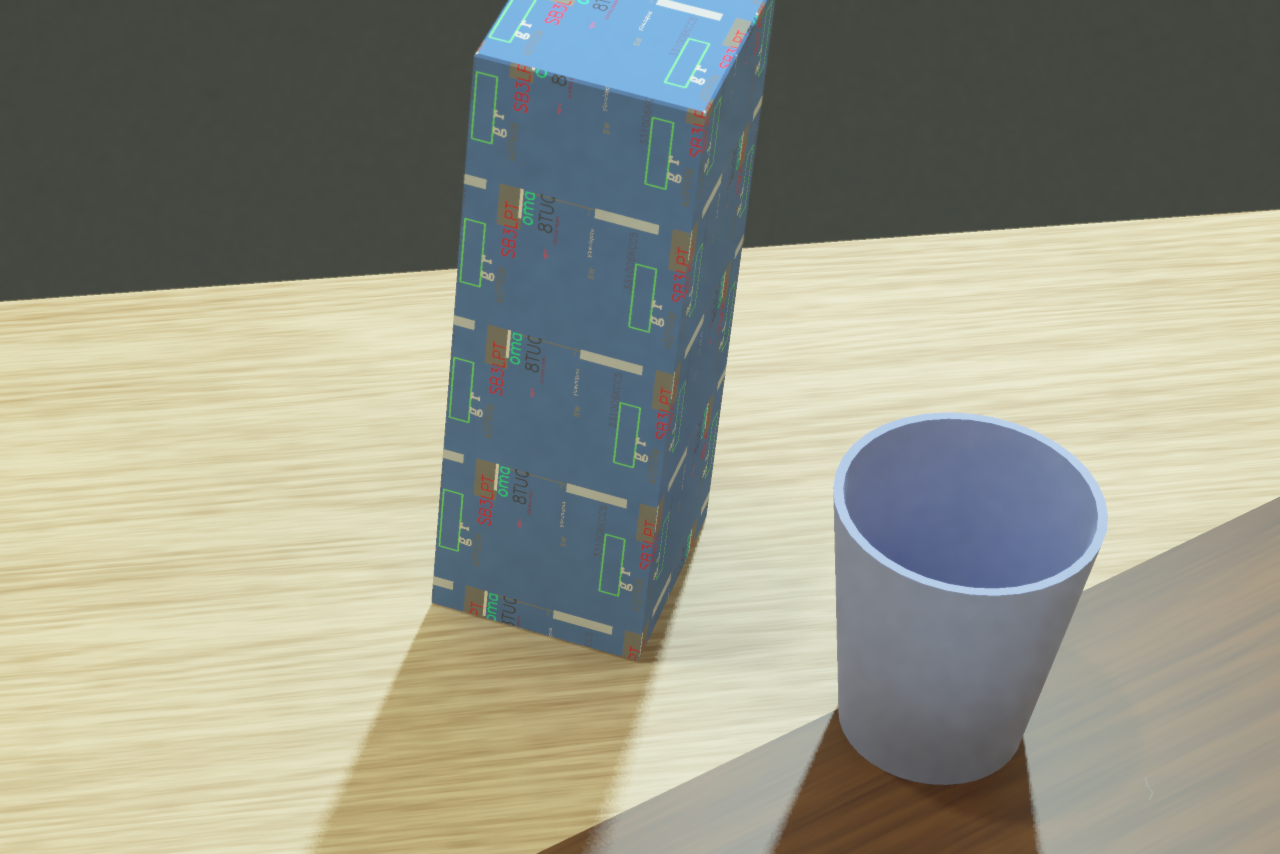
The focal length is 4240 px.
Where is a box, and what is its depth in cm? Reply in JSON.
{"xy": [594, 307], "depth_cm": 125.5}
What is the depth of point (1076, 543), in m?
1.289
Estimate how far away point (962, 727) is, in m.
1.286
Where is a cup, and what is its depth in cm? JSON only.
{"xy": [941, 643], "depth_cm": 125.7}
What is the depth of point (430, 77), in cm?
302.6
